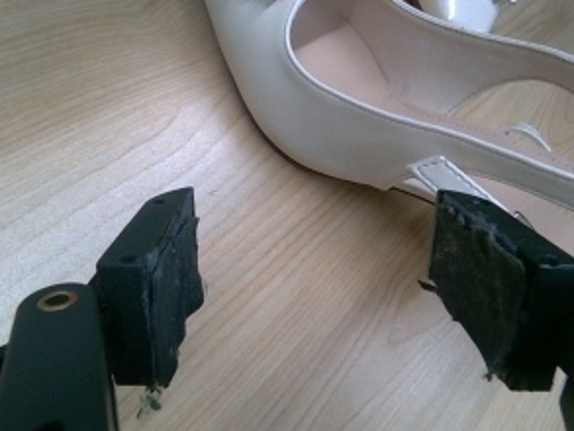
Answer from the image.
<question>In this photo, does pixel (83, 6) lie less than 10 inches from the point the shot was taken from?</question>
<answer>yes</answer>
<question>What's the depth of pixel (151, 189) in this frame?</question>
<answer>Its depth is about 6.3 inches.</answer>
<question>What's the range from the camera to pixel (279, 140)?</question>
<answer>About 6.8 inches from the camera.</answer>
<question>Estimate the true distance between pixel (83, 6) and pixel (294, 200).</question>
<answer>Close to 4.7 inches.</answer>
